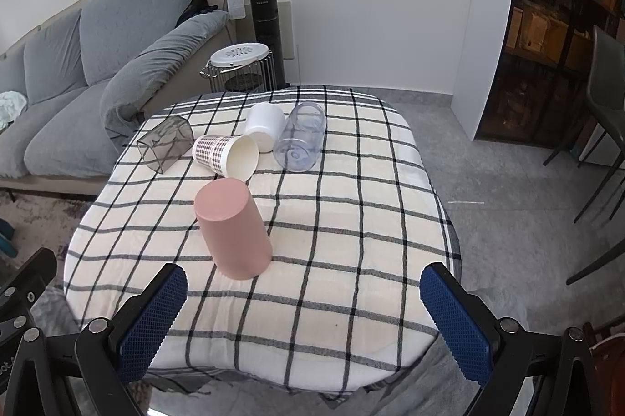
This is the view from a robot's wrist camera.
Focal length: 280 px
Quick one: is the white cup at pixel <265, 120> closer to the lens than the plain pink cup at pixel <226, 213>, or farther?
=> farther
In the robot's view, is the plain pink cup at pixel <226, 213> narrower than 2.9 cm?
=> No
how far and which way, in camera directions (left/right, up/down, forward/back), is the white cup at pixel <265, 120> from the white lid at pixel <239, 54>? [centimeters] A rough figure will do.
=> right 12 / down 28 / back 30
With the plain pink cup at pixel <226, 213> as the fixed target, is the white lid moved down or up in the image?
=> down
